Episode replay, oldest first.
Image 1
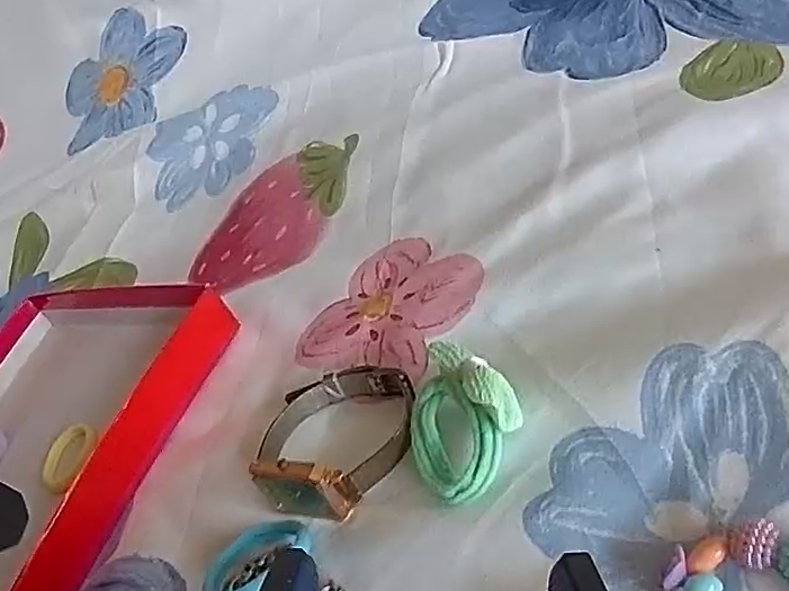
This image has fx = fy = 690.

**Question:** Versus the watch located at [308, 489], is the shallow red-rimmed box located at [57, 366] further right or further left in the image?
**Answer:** left

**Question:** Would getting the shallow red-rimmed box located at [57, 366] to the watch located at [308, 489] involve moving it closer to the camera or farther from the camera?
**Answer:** closer

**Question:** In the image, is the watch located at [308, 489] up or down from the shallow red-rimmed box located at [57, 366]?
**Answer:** down

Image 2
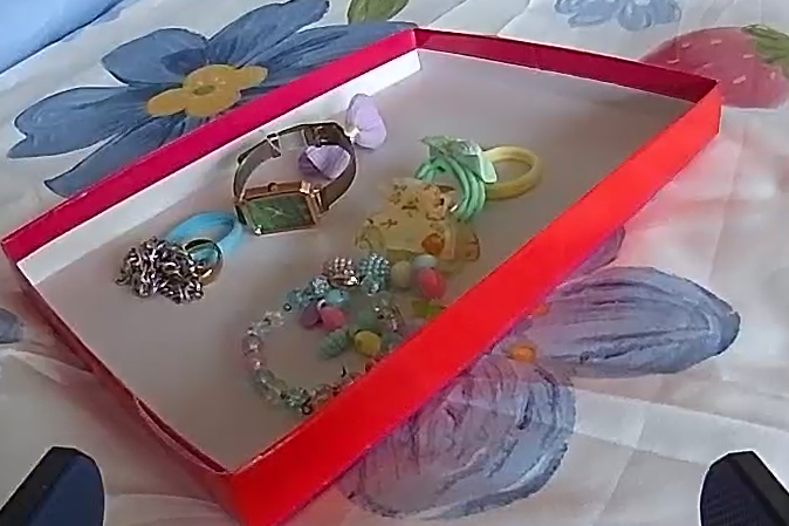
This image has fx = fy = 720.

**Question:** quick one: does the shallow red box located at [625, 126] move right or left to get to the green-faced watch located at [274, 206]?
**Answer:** left

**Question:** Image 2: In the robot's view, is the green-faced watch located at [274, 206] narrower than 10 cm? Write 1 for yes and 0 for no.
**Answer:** 1

